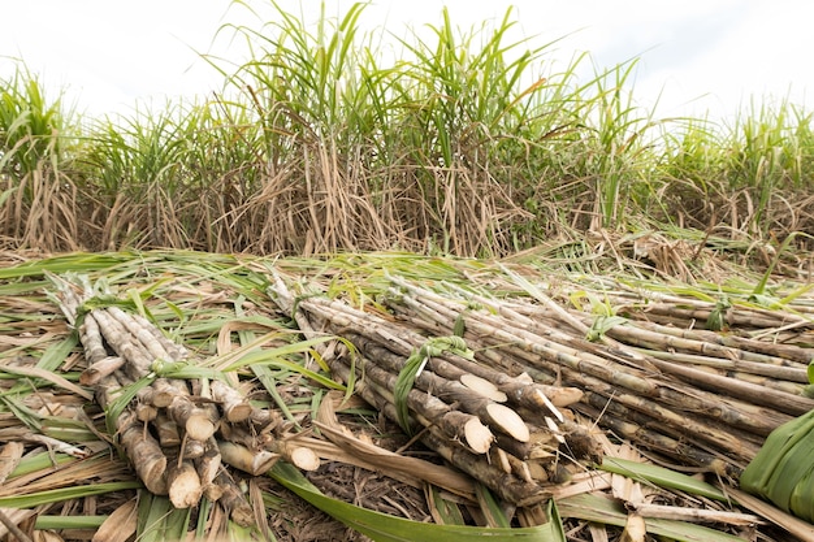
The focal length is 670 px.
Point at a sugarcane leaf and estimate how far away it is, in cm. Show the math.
Position in the image: (662, 477)
Endpoints: (602, 460), (726, 495)
Apparent size = √((726 - 602)² + (495 - 460)²) = 129 px
Actual size ≈ 25.7 cm
Distance from the camera = focal length · actual size / apparent size = 670 · 25.7 / 129 = 133.5 cm
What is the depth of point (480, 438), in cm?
114.9
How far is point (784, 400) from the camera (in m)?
1.325
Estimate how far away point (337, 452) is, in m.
1.390
